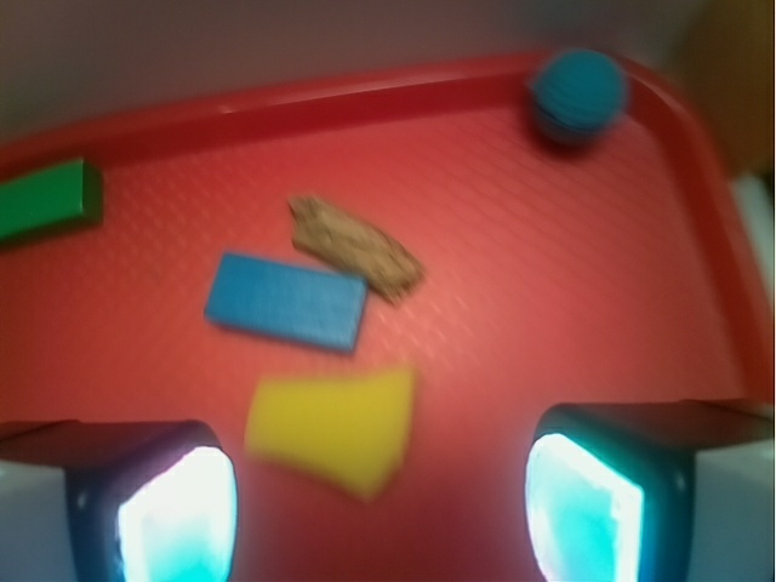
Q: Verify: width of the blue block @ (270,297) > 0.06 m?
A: nope
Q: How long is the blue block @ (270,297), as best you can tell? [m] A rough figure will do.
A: roughly 0.06 m
